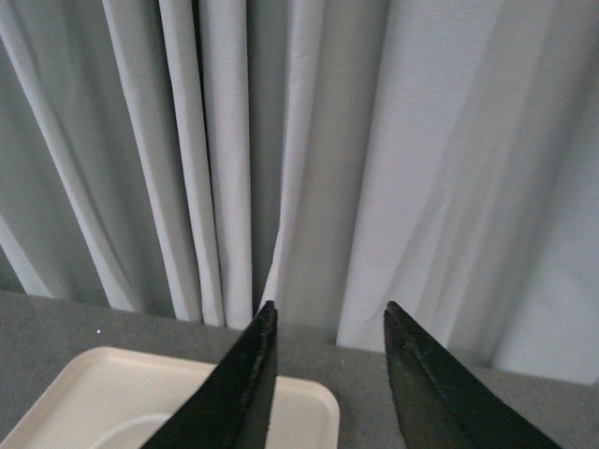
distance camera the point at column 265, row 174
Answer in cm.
Around 38.1cm.

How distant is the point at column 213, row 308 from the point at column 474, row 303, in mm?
Around 313mm.

